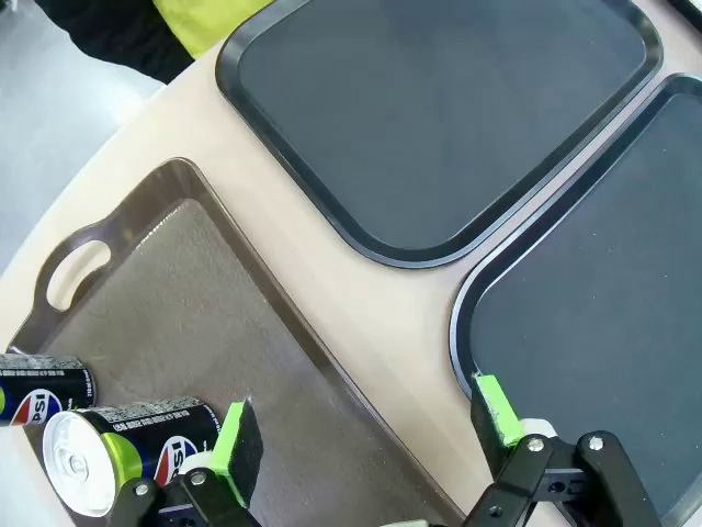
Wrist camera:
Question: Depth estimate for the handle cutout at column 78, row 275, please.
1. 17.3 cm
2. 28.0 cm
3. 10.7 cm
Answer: 2.

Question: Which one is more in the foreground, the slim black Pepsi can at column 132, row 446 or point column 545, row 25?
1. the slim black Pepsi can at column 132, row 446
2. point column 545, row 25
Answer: 1.

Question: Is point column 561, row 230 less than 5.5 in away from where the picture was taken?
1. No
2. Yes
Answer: 1.

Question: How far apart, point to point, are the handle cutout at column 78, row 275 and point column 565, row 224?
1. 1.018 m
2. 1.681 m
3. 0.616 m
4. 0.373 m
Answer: 4.

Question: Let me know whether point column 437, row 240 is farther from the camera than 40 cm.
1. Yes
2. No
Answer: 2.

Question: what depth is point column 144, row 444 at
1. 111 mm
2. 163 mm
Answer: 2.

